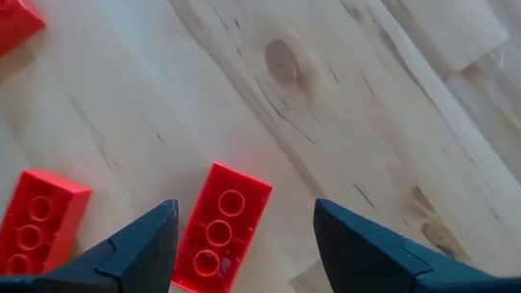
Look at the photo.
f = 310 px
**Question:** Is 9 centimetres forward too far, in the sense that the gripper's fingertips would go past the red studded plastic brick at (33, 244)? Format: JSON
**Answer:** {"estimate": true}

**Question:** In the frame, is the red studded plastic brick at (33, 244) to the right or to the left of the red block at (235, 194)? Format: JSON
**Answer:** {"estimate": "left"}

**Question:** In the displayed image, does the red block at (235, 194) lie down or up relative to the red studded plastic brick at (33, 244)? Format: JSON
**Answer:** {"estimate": "up"}

